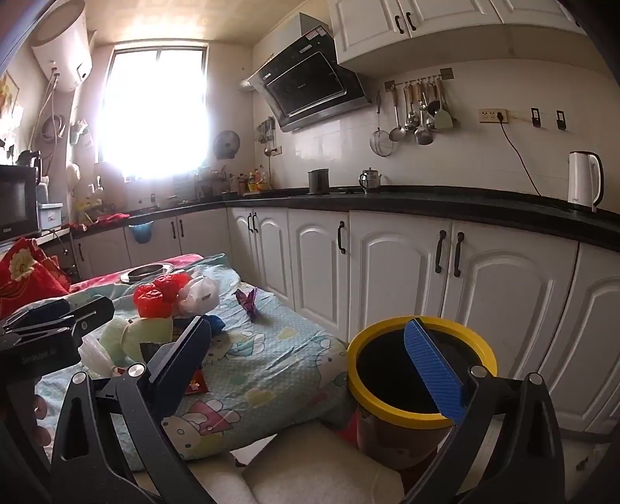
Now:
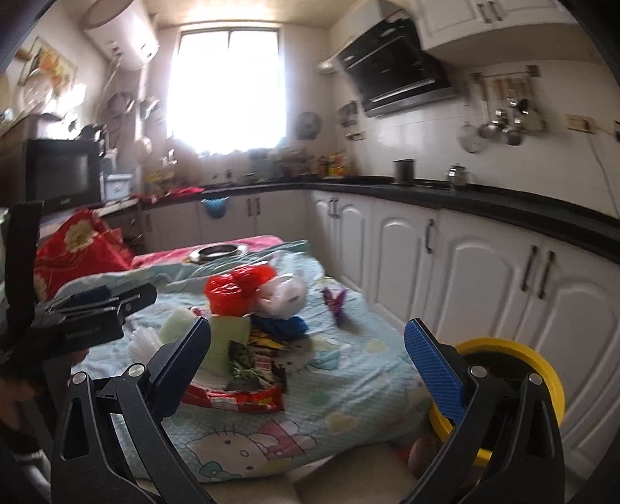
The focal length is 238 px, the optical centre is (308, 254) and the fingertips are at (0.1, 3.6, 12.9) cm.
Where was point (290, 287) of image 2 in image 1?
[202, 286]
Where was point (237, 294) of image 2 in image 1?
[160, 298]
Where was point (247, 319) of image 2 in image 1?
[171, 321]
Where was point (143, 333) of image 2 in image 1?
[91, 345]
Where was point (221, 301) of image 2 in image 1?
[146, 305]
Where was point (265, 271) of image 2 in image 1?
[182, 278]
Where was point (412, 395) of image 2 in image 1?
[323, 369]
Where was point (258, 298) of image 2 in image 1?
[178, 301]
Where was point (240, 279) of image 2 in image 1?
[162, 286]
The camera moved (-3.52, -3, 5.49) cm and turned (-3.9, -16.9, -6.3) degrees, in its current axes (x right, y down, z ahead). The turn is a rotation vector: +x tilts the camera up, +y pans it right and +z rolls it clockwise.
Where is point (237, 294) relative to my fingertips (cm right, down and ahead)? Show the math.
Match in image 1: (160, 298)
Lens distortion: too large to triangulate
Estimated depth ≈ 31.0 cm
Right of the camera ≈ -9.5 cm
Down from the camera ≈ 5.4 cm
From the fingertips = (right, down, depth) - fingertips = (-9.5, 5.4, 31.0) - (0.1, 3.6, 12.9) = (-9.6, 1.8, 18.1) cm
If I closed now, would that point be between the fingertips? no
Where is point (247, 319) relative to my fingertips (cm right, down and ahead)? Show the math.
Match in image 1: (171, 321)
Lens distortion: too large to triangulate
Estimated depth ≈ 30.3 cm
Right of the camera ≈ -8.1 cm
Down from the camera ≈ 8.7 cm
From the fingertips = (right, down, depth) - fingertips = (-8.1, 8.7, 30.3) - (0.1, 3.6, 12.9) = (-8.2, 5.1, 17.4) cm
If I closed now, would that point be between the fingertips? no
